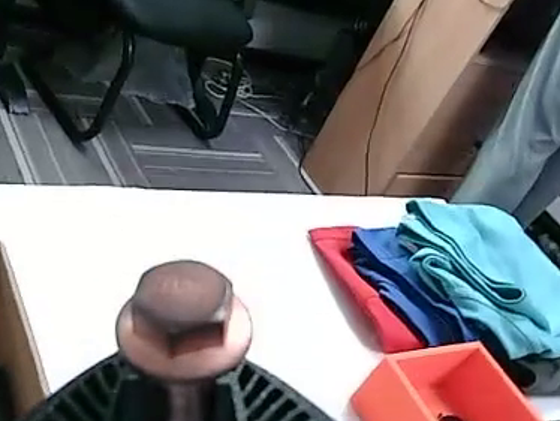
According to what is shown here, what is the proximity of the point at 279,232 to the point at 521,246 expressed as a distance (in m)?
0.222

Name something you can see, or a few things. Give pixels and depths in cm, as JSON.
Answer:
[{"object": "copper bolt", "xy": [181, 312], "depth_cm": 10.8}]

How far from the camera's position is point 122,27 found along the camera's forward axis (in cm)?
163.5

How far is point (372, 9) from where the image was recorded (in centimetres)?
232.2

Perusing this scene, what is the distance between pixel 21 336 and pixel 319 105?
6.848 feet

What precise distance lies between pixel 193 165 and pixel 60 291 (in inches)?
58.54

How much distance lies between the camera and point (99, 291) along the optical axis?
0.451m

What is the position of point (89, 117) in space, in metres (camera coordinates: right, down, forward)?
(-0.522, -0.255, 1.826)

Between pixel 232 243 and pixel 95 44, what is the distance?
1575 mm

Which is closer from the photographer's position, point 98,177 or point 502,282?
point 502,282

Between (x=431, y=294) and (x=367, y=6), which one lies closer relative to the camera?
(x=431, y=294)

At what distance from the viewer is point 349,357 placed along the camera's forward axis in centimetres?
51.4

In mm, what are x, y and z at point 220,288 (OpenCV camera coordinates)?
(-10, 13, 113)

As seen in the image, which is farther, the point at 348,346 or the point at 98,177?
the point at 98,177

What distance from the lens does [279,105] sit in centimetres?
247.9

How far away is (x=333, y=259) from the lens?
1.914 feet

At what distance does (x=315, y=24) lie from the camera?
2.339 m

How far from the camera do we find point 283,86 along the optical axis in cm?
248.3
